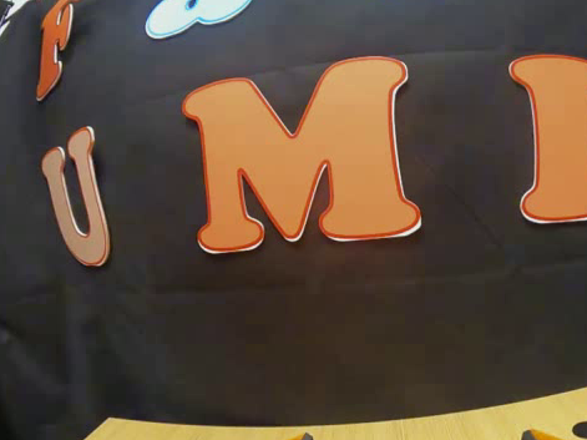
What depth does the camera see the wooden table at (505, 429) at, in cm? 48.1 centimeters.
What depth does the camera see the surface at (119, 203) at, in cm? 69.8 centimeters.
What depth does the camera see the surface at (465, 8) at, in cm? 50.4 centimeters.
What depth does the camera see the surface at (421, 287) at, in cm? 56.6 centimeters.
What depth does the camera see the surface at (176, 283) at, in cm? 67.3 centimeters.
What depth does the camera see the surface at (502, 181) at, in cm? 51.3 centimeters.
